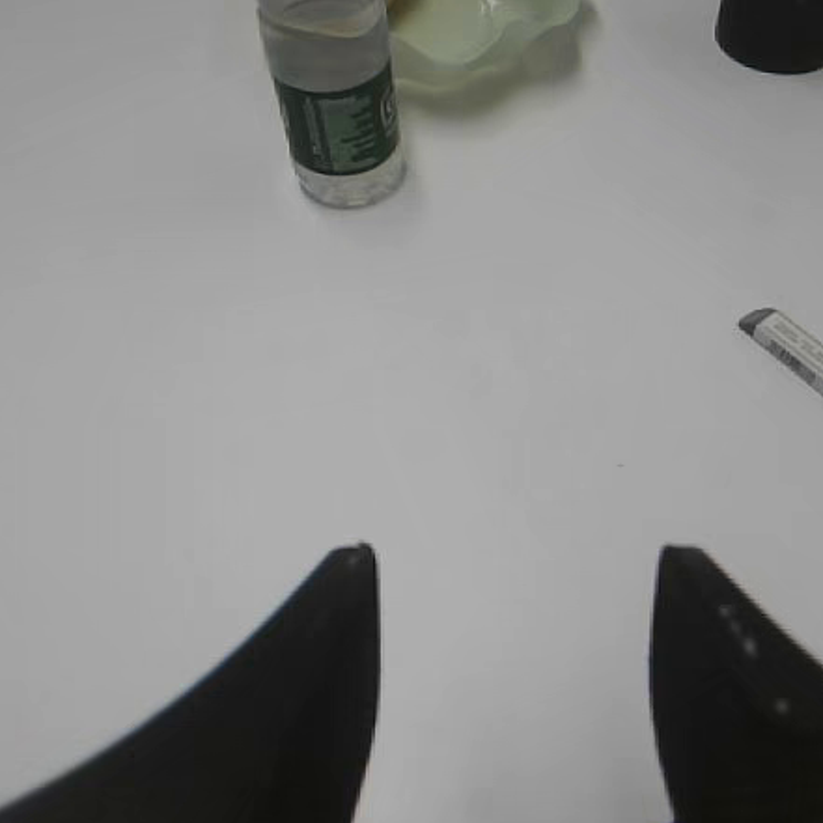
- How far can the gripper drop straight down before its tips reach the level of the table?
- I'd estimate 23 cm.
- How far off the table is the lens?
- The camera is at 34 cm.
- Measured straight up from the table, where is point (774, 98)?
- It's 0 cm up.
